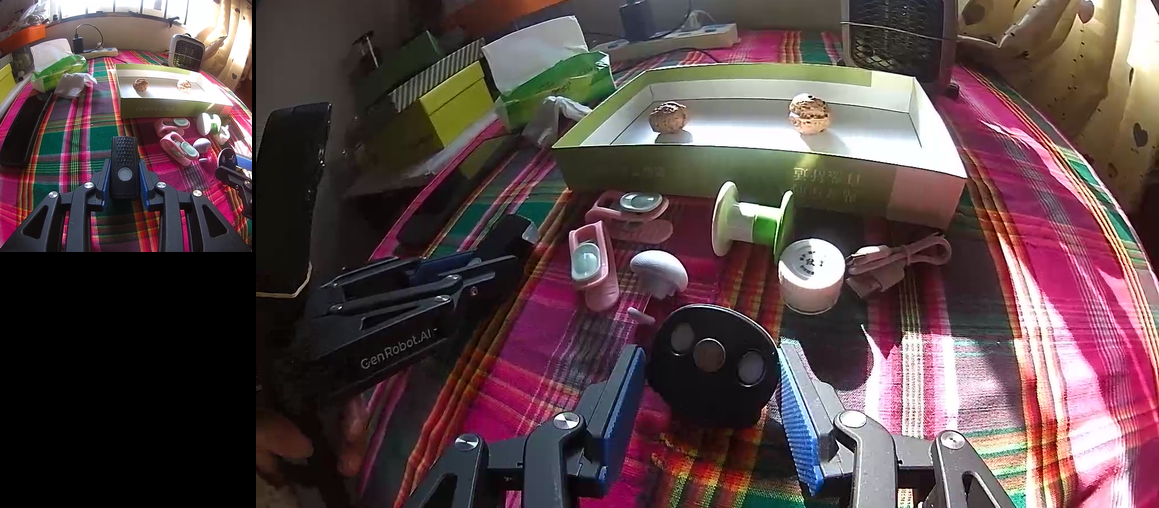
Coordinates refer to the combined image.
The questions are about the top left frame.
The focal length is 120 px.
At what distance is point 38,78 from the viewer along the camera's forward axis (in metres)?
0.190

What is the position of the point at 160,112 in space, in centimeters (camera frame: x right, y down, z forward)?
(5.1, -2.0, 17.0)

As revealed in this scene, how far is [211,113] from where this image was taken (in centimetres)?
18.3

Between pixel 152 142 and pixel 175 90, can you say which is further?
pixel 175 90

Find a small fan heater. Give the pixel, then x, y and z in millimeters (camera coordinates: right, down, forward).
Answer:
[186,51], at (186, -231, 280)

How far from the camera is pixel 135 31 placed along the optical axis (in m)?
0.476

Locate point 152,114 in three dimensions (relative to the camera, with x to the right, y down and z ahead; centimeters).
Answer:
(3.8, -1.7, 17.1)

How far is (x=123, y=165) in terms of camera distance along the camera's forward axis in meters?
0.104

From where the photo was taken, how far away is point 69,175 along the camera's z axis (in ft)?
0.370

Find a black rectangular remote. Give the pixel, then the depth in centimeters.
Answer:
(124, 165), 10.4 centimeters

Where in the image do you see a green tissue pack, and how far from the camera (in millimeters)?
[60,68], 229 millimeters

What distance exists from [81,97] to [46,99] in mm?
70

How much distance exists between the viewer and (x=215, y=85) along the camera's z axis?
13.05 inches

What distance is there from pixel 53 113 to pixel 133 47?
1.846 ft

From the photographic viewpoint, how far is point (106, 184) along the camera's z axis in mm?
81

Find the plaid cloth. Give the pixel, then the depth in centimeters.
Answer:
[62, 135], 14.8 centimeters

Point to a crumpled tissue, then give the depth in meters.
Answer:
(74,85), 0.202 meters

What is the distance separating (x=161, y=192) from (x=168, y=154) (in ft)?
0.247

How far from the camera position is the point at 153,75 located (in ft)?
0.887

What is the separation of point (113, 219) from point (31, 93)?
0.312m

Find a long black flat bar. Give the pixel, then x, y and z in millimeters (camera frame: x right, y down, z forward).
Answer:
[25,124], at (-162, -5, 143)

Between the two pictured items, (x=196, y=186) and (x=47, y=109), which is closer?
(x=196, y=186)

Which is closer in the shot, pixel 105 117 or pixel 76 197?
pixel 76 197
